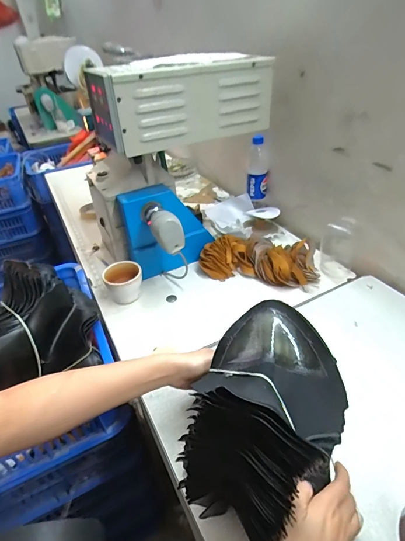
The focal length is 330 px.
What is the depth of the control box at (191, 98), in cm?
67.0
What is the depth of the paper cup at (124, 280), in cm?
71.6
